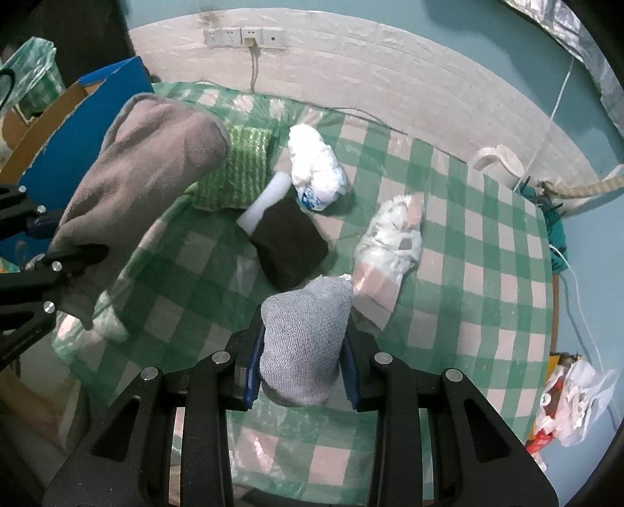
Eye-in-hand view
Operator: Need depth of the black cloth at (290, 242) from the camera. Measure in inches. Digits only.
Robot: 7.3
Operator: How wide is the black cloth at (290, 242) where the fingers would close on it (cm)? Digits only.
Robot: 5.5
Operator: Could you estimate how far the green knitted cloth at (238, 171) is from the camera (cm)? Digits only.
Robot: 22.8
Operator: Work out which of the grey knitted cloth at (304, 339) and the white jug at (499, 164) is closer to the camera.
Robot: grey knitted cloth
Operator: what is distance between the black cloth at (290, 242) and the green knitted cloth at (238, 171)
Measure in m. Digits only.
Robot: 0.102
